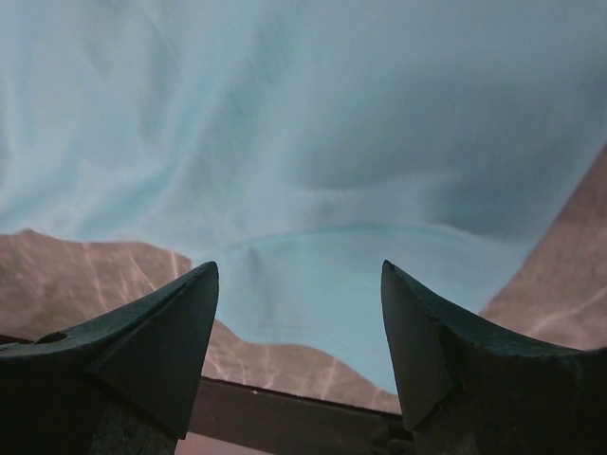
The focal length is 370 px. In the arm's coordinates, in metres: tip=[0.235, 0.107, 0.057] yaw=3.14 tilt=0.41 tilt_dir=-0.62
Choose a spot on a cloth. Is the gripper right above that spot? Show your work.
Cloth: at (298, 144)
Where the gripper would land: (333, 208)
Gap right in the picture ≈ -0.018 m
Gap up in the picture ≈ 0.032 m
Picture right, in the arm's axes = (cos(yaw), sin(yaw)) = (cos(3.14), sin(3.14)) = (-1.000, 0.002)
Picture up, in the arm's axes = (-sin(yaw), cos(yaw)) = (-0.002, -1.000)
Move = gap right · picture right + gap up · picture up = -0.018 · (-1.000, 0.002) + 0.032 · (-0.002, -1.000) = (0.018, -0.032) m
Goal = tip + move = (0.235, 0.107) + (0.018, -0.032) = (0.253, 0.075) m
Distance to move = √(0.018² + (-0.032)²) = 0.037 m
Lined up (within 0.02 m)? 0.037 ≥ 0.02, so no
